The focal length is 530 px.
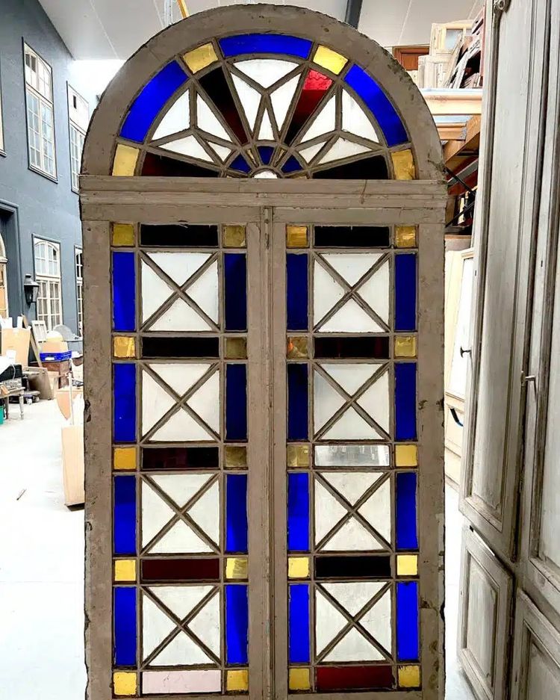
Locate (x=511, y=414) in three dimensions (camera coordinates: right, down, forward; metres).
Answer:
(0.77, 0.21, 1.76)

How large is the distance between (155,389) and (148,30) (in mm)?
8309

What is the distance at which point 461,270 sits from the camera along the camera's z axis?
14.2 feet

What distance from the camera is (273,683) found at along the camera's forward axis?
1.78m

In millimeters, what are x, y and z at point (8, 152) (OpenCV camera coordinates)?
(-4441, -3225, 8648)

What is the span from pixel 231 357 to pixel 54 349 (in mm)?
7758

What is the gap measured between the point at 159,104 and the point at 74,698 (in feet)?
7.30

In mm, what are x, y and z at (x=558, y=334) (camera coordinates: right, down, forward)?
(785, -44, 1487)

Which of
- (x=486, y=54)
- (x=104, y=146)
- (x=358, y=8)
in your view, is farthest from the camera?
(x=358, y=8)

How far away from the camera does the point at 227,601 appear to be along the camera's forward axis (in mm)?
1799

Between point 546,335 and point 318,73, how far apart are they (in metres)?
1.08

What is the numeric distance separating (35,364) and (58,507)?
5236mm

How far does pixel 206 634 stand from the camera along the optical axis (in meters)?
1.80

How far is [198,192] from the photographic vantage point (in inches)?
66.4

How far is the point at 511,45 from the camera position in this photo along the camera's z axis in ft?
6.08

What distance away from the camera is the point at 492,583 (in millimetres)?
1868

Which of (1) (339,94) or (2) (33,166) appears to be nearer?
(1) (339,94)

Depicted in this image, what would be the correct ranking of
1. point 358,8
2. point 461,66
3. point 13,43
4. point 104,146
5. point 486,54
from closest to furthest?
point 104,146 < point 486,54 < point 461,66 < point 358,8 < point 13,43

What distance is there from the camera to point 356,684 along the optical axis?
5.93ft

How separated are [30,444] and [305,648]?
485 centimetres

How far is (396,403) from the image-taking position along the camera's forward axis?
178cm

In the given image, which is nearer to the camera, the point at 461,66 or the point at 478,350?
the point at 478,350
